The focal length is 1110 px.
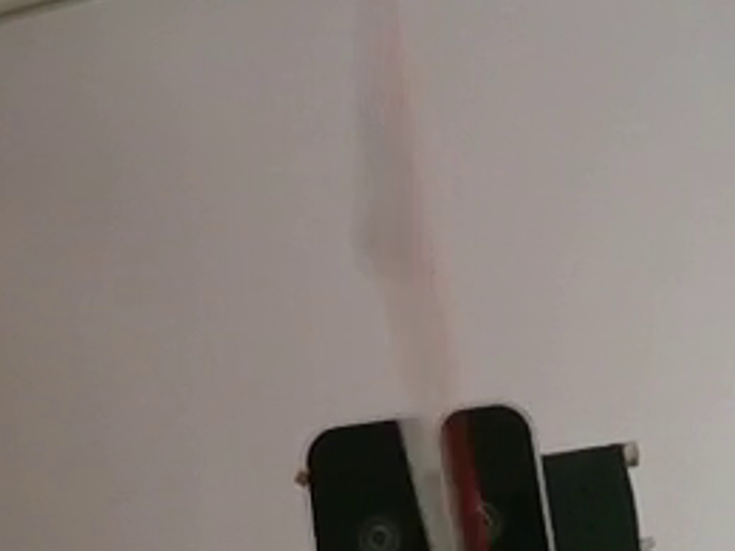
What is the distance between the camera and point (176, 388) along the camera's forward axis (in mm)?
703

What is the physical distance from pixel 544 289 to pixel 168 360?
0.788ft

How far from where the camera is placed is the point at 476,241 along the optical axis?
0.686 meters

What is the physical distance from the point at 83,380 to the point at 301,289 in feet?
0.495

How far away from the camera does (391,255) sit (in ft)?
2.277

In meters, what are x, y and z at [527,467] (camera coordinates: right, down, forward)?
(0.028, 0.033, 0.190)

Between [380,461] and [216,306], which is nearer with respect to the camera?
[380,461]

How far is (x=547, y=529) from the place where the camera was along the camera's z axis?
18.7 cm

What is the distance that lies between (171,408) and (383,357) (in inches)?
5.43

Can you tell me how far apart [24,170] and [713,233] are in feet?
1.446

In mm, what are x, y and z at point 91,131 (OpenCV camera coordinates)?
(-178, -93, 732)

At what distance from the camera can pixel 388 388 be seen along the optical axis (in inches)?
26.96

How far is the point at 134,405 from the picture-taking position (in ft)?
2.313

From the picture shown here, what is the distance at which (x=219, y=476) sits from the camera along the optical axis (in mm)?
692

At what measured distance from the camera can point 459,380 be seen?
678 millimetres

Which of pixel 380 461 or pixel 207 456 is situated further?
pixel 207 456

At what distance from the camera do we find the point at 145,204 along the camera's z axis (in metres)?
0.721

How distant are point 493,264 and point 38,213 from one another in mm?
296

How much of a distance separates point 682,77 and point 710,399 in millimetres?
198

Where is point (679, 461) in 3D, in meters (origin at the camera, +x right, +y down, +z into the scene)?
(0.187, 0.112, 0.649)
